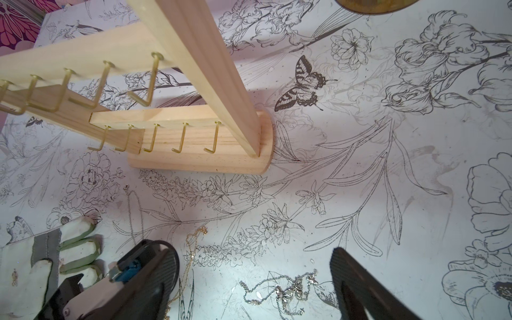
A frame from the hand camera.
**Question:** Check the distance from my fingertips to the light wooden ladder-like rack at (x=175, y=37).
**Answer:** It's 109 millimeters.

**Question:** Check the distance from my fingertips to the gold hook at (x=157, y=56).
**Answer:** It's 121 millimeters.

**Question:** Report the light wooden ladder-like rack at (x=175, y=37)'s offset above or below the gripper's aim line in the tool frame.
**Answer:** Move the gripper 97 millimeters up.

